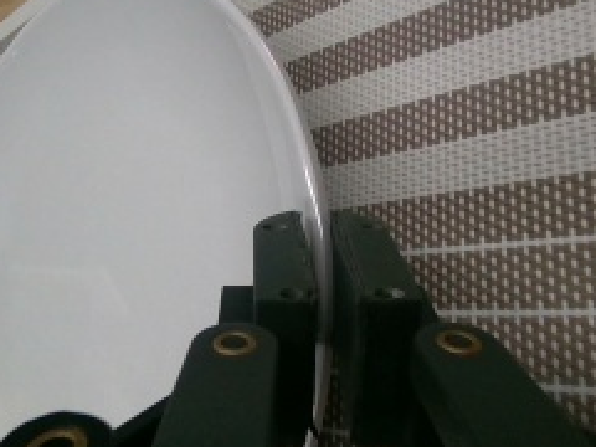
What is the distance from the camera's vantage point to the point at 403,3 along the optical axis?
133 millimetres

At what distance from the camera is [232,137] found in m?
0.137

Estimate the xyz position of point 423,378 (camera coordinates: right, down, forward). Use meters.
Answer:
(0.015, 0.019, 0.067)

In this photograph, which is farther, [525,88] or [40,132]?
[40,132]

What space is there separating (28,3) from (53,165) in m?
0.152

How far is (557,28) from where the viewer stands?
0.355 ft

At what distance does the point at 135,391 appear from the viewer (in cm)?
16.1

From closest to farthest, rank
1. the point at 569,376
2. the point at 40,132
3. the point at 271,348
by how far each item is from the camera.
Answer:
the point at 271,348 < the point at 569,376 < the point at 40,132

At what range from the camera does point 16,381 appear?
0.654 feet

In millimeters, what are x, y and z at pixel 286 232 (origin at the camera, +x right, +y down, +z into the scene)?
(-2, 1, 90)

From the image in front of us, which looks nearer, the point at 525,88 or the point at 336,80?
the point at 525,88

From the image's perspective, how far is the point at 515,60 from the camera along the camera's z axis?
4.41 inches

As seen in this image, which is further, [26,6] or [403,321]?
[26,6]

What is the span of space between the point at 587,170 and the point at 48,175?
183 mm

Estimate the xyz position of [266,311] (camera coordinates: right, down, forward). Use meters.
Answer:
(-0.004, 0.012, 0.072)

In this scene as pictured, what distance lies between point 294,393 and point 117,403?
11.0 cm

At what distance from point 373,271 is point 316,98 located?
0.077m

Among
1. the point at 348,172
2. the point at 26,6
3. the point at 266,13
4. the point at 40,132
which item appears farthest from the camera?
the point at 26,6

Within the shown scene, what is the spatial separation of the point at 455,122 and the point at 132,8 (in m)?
0.105

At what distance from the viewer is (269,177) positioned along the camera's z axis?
121 millimetres

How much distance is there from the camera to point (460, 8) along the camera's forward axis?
0.123 m

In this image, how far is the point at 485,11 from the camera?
119 mm

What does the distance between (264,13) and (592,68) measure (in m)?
0.098
